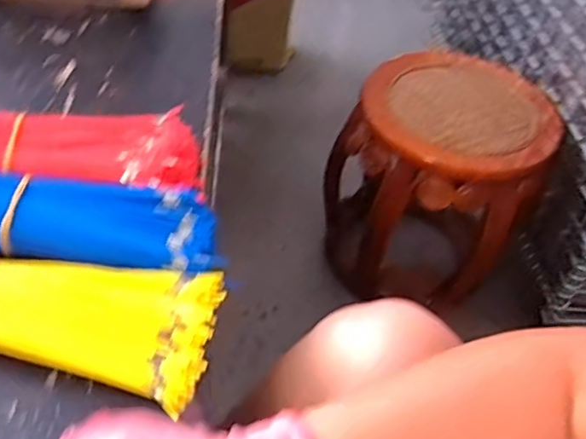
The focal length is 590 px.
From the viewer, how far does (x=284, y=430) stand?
1.017 feet

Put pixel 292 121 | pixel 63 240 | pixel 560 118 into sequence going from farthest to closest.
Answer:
1. pixel 292 121
2. pixel 560 118
3. pixel 63 240

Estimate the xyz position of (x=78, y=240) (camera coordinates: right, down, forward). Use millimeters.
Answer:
(-172, 17, 460)

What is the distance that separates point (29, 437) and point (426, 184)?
0.69 metres

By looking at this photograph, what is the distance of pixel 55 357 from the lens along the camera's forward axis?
401mm

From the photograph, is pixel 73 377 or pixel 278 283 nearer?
pixel 73 377

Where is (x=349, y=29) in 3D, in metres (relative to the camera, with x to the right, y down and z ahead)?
(0.203, -0.694, 2.170)

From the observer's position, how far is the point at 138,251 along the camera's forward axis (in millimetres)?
459

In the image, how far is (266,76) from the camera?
157.5cm

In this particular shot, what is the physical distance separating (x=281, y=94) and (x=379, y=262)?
24.88 inches

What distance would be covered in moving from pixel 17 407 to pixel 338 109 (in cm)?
128.7

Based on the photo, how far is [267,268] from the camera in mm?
1291

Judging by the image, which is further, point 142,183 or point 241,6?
point 241,6

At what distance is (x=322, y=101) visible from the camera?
1613mm

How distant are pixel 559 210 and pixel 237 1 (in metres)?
0.82

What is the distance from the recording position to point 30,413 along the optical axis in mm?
395

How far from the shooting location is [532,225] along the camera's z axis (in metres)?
1.17

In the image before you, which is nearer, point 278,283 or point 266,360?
point 266,360

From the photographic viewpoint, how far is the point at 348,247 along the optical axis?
1136 millimetres

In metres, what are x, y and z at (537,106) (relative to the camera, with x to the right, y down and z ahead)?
(0.411, -0.190, 1.033)

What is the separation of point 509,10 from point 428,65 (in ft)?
0.94

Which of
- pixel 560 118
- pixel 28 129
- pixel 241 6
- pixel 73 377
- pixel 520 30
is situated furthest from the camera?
pixel 241 6

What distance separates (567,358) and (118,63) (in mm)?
547
